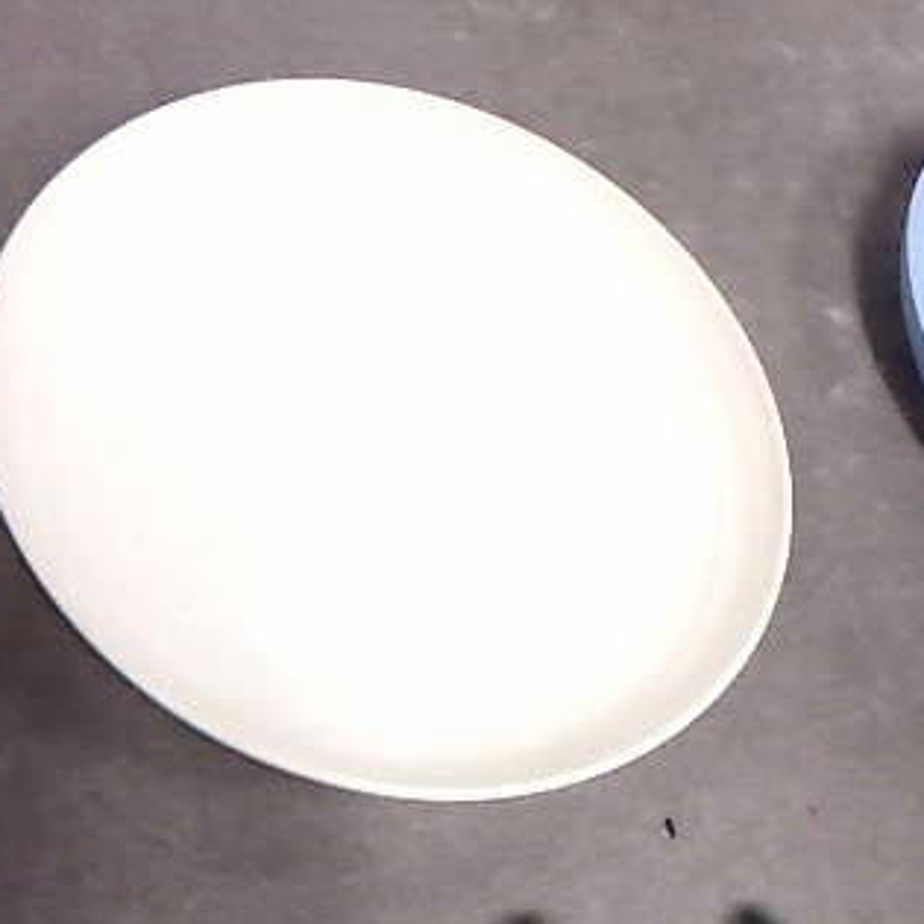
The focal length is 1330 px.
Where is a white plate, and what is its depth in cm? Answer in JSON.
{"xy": [379, 438], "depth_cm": 34.9}
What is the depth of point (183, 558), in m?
0.31
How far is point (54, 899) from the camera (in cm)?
27.7
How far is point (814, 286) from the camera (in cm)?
43.9
